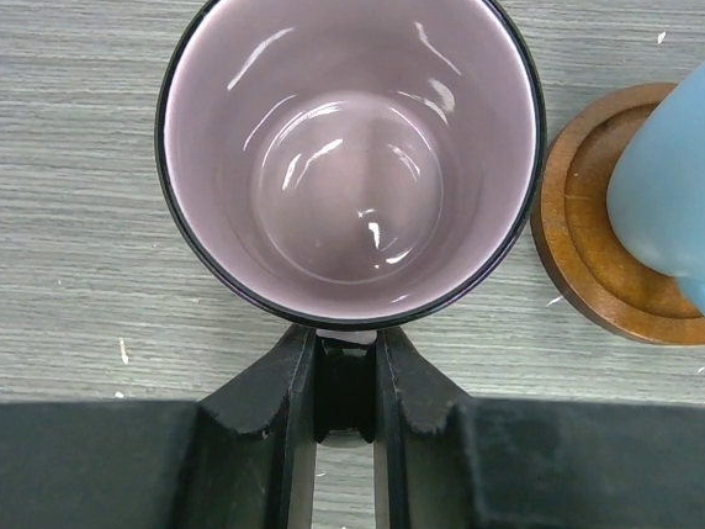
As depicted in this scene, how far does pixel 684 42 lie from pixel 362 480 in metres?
0.236

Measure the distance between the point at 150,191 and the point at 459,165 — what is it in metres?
0.134

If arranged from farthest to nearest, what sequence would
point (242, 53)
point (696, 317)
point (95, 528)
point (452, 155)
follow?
point (696, 317), point (452, 155), point (242, 53), point (95, 528)

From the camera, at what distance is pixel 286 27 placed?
12.3cm

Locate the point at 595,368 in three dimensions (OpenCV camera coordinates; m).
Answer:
(0.099, 0.042, 0.195)

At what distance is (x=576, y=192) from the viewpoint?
0.644 feet

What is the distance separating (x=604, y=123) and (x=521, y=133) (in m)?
0.114

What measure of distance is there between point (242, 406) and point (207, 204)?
0.189ft

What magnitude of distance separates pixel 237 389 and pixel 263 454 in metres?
0.037

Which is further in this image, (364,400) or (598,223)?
(598,223)

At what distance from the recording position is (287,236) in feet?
0.488

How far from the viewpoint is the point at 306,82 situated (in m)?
0.137

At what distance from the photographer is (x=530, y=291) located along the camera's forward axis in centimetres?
19.9

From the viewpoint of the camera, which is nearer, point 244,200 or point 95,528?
point 95,528

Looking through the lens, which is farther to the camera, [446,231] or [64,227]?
[64,227]

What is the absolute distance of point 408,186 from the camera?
6.05 inches

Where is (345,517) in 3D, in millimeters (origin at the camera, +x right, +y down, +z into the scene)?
(-3, 98, 185)

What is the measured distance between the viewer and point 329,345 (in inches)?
4.85

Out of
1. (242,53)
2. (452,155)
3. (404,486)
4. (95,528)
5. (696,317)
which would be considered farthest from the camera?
(696,317)

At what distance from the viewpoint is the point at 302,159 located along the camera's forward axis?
15.0 cm

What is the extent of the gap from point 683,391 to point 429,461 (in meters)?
0.194

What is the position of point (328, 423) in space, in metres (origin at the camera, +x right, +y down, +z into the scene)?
(-0.006, 0.042, 0.126)

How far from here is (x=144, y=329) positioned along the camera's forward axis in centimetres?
19.6
